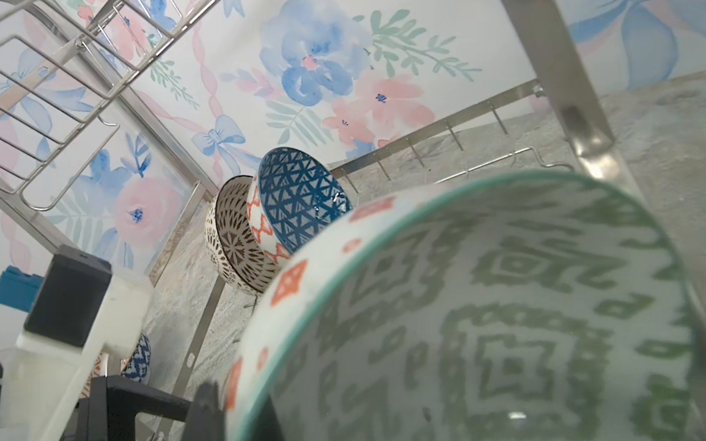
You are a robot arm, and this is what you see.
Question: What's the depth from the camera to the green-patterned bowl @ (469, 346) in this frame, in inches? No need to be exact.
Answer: 6 inches

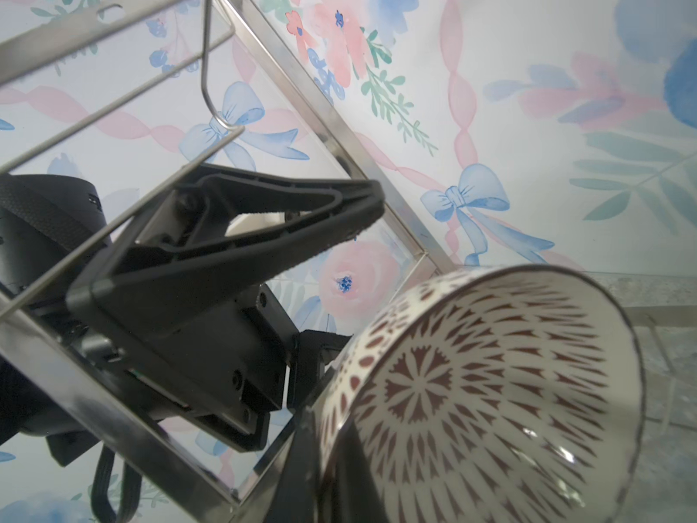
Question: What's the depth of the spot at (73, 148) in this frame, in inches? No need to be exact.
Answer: 14 inches

